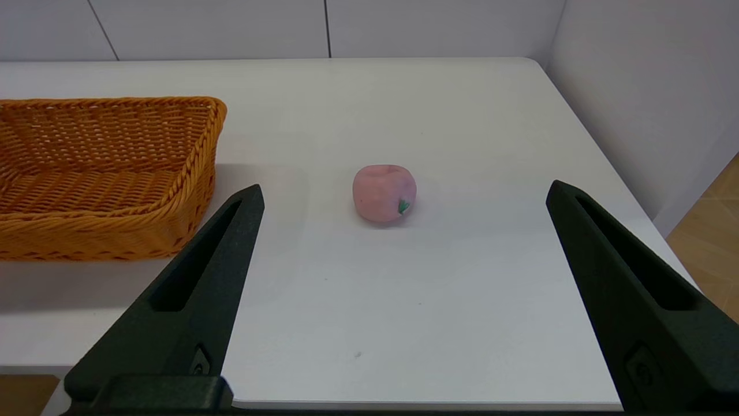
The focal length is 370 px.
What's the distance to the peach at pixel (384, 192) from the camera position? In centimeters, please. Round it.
36cm
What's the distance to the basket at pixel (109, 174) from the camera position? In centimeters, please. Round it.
46cm
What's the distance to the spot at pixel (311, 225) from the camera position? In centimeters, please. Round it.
39cm
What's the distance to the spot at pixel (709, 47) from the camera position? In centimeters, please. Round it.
35cm
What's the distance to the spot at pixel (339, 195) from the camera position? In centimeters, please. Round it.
42cm
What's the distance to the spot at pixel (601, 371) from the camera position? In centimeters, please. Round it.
28cm
